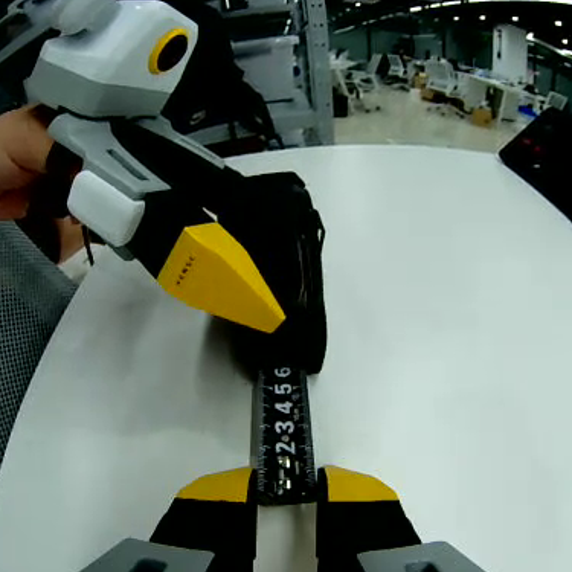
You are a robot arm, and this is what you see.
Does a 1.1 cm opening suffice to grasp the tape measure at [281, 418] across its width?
No.

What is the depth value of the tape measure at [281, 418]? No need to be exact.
13 cm.

